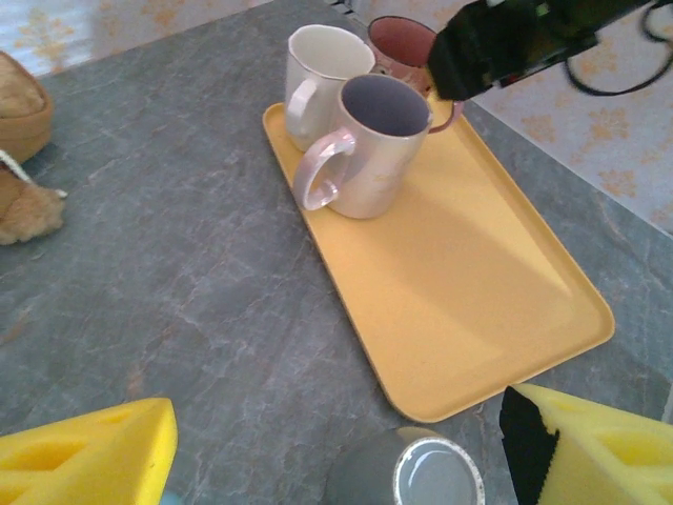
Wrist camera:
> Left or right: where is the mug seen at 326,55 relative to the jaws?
left
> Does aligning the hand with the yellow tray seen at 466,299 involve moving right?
yes
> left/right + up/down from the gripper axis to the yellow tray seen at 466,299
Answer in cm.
right: 12.8 centimeters / down: 14.6 centimeters
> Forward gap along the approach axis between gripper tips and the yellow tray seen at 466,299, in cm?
28.0 centimeters
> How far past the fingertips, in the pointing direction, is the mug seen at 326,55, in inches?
15.2 inches
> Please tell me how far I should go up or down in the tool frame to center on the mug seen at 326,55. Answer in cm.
up: 7.1 centimeters
